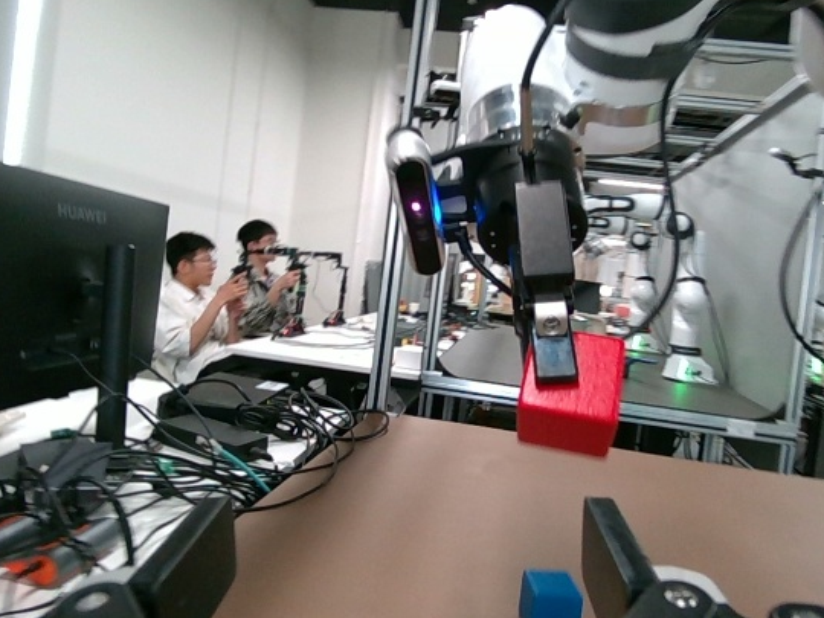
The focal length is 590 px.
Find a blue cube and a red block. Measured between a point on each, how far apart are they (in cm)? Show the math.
Blue cube: pixel (550, 592), depth ~ 58.5 cm
Red block: pixel (572, 417), depth ~ 36.0 cm
Gap in the image plane ~ 22.7 cm
Depth gap = 58.5 - 36.0 = 22.5 cm
Total distance = sqrt(gap in the image plane**2 + depth gap**2) = sqrt(22.7**2 + 22.5**2) = 32.0 cm
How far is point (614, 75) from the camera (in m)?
0.443
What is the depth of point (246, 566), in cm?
65.0
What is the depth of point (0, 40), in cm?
238.5
